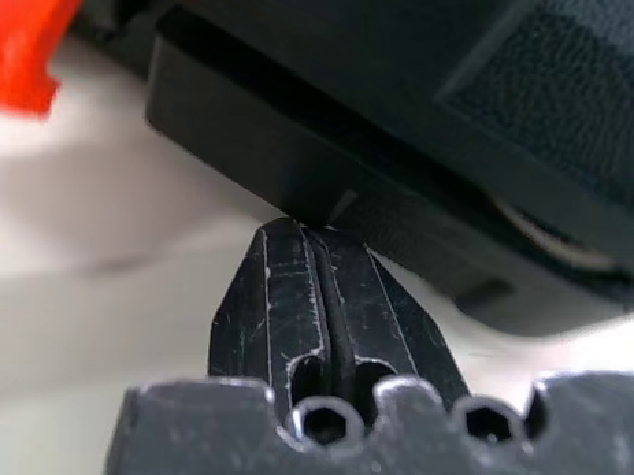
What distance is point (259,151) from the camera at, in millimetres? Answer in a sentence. Point (259,151) sits about 81mm away.
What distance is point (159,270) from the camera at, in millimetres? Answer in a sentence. Point (159,270) sits about 91mm away.
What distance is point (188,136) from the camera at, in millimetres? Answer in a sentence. Point (188,136) sits about 86mm away.
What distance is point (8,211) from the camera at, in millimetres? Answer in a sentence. Point (8,211) sits about 89mm away.
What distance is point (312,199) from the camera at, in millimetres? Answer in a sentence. Point (312,199) sits about 86mm away.
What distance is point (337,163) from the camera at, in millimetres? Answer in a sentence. Point (337,163) sits about 76mm away.
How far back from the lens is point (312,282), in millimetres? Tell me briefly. Depth: 70mm.
